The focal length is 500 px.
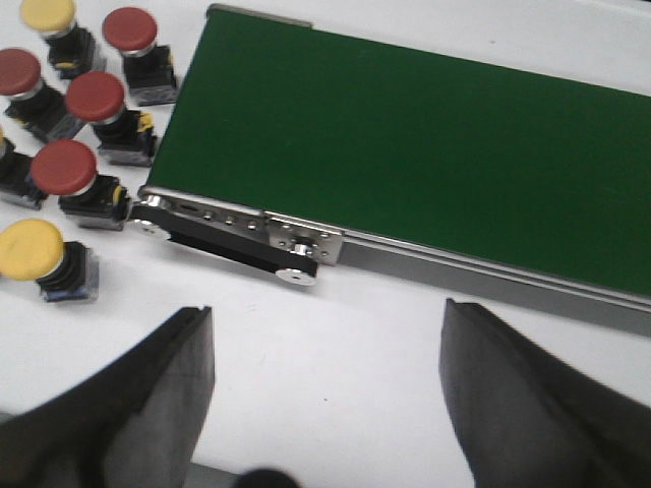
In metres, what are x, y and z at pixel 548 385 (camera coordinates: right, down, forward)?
(0.035, 0.026, 0.079)

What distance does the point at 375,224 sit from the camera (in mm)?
312

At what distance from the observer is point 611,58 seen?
458 mm

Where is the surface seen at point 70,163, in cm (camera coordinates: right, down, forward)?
(-15.7, -3.6, 30.9)

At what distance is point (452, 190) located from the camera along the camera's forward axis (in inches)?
12.72

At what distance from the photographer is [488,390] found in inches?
3.81

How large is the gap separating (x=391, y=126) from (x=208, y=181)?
0.127 metres

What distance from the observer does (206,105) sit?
338 millimetres

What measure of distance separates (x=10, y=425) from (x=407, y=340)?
31.0cm

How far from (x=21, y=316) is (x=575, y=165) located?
0.390 m

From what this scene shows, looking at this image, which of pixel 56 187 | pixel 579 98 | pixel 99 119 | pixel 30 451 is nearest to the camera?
pixel 30 451

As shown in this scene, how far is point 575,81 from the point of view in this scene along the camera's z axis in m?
0.358

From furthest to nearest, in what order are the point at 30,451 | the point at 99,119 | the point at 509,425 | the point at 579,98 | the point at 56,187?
the point at 579,98 → the point at 99,119 → the point at 56,187 → the point at 509,425 → the point at 30,451

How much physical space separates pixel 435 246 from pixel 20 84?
289 millimetres

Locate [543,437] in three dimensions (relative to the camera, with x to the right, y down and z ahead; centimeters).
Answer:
(3.3, 3.3, 7.7)

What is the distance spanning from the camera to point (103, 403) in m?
0.073

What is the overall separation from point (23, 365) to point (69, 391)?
0.313 m

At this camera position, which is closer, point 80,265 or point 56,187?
point 56,187

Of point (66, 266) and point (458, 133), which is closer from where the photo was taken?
point (66, 266)

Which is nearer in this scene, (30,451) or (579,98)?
(30,451)

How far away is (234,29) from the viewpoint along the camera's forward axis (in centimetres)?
36.2

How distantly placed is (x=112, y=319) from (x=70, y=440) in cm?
31.2

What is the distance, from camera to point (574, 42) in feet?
1.519
